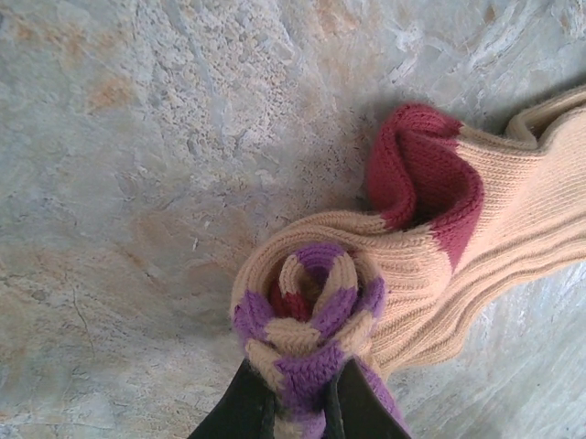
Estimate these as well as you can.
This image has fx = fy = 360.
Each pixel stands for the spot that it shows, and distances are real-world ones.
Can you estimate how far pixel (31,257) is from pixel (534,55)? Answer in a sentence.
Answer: The actual distance between pixel (534,55) and pixel (31,257) is close to 155 millimetres.
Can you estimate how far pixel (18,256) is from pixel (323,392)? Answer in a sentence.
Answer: The actual distance between pixel (323,392) and pixel (18,256) is close to 64 millimetres.
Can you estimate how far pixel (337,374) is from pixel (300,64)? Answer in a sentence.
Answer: The actual distance between pixel (300,64) and pixel (337,374) is close to 66 millimetres.
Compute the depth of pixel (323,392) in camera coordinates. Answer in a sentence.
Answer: From the lens, pixel (323,392) is about 67 millimetres away.
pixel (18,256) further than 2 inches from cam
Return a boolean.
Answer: true
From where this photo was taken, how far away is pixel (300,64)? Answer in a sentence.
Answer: The camera sees pixel (300,64) at a depth of 81 millimetres.
